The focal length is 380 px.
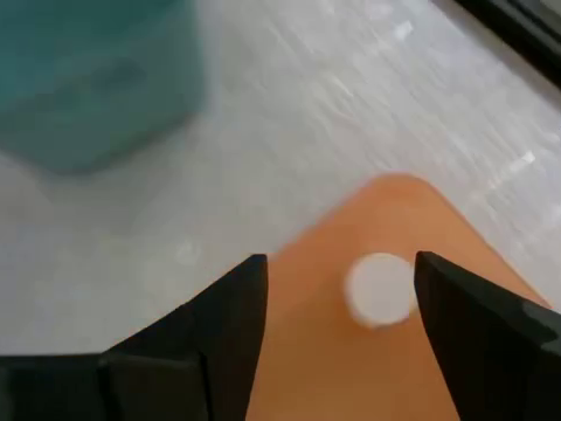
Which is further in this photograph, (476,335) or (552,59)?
(552,59)

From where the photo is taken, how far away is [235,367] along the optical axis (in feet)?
0.25

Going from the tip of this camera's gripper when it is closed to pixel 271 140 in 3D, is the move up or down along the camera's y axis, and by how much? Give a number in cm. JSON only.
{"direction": "up", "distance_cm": 6.2}

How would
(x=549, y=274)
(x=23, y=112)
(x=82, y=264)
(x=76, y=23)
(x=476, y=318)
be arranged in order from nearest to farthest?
(x=476, y=318), (x=23, y=112), (x=549, y=274), (x=82, y=264), (x=76, y=23)

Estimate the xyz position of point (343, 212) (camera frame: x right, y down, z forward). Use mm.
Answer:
(37, 1, 218)

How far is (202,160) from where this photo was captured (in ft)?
0.80

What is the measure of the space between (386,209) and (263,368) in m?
0.11

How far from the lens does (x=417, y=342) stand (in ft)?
0.61

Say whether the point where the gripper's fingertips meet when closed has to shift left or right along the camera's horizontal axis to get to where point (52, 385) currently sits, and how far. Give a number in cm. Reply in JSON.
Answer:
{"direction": "left", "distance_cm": 4.1}

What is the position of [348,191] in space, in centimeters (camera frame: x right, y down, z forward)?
(4.1, -1.2, 22.3)

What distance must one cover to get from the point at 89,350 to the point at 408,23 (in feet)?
0.95

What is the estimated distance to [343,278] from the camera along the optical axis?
0.668 feet

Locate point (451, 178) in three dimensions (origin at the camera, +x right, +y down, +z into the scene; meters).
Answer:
(0.103, -0.019, 0.219)

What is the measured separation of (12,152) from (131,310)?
0.333 ft

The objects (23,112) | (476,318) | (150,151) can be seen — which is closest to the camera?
(476,318)

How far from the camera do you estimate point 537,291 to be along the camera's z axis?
18.9 centimetres

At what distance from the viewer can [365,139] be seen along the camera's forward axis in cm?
23.5

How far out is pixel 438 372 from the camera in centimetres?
18.0

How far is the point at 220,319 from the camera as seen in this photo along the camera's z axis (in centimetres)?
6.9

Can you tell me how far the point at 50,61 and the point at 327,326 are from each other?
261mm

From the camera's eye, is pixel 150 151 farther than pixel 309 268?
Yes

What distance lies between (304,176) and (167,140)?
92mm

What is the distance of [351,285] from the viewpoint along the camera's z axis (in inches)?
5.52

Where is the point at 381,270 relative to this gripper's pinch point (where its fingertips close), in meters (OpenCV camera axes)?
(0.018, 0.005, 0.032)

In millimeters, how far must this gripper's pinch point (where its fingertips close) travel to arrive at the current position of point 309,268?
101

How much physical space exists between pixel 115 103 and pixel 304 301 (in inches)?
5.43

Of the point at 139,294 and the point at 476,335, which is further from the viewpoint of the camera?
the point at 139,294
